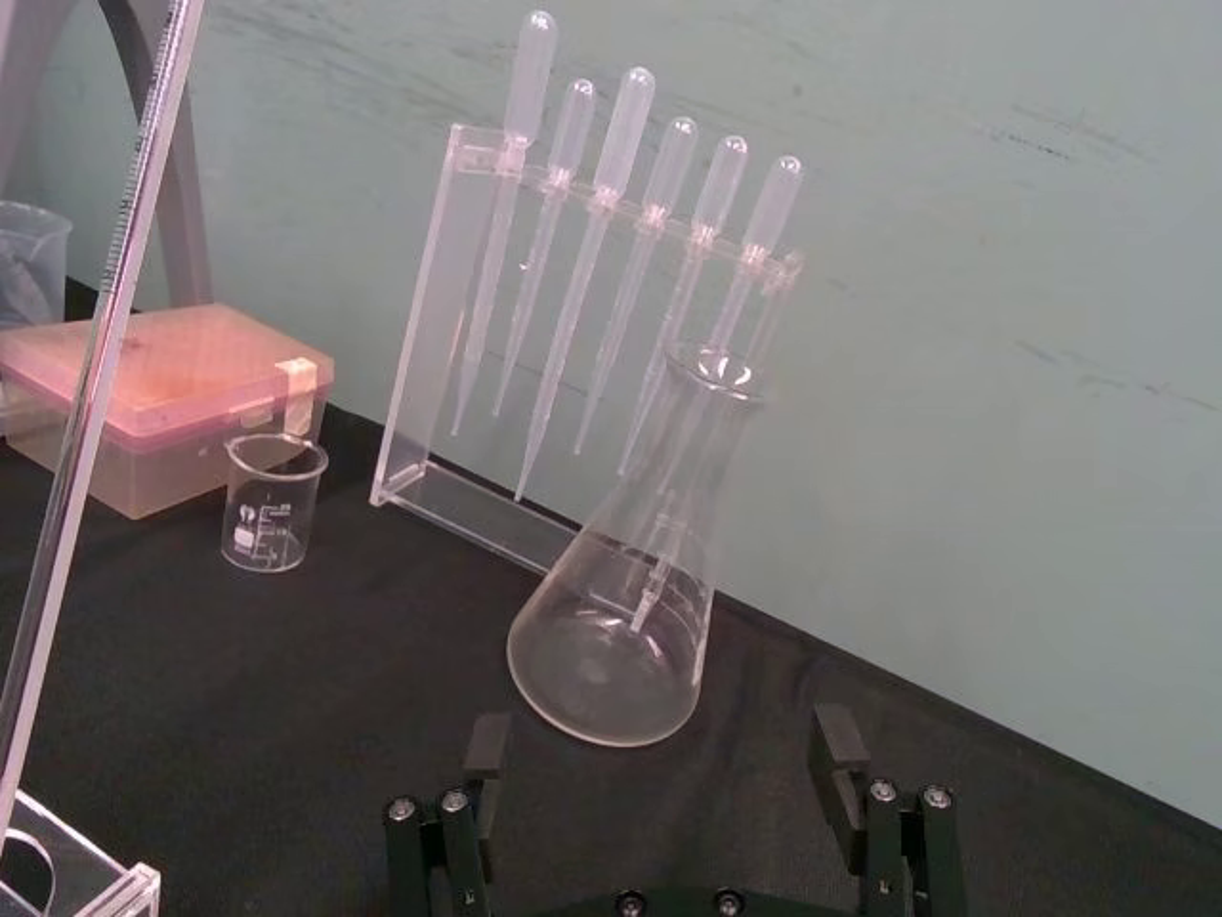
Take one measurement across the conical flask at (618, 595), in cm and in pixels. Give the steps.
Real size ≈ 15.6 cm
Opposite edges: (588, 739), (671, 349)
Size in the image = sqrt((671 - 588)^2 + (739 - 349)^2) = 399 px
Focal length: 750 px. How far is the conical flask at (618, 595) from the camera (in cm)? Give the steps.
Distance = focal length * real size / size in the image = 750 * 15.6 / 399 = 29.3 cm
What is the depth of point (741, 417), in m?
0.26
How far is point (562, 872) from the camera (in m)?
0.25
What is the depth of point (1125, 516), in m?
0.56
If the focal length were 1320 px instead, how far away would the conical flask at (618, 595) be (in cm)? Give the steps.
Distance = focal length * real size / size in the image = 1320 * 15.6 / 399 = 51.6 cm
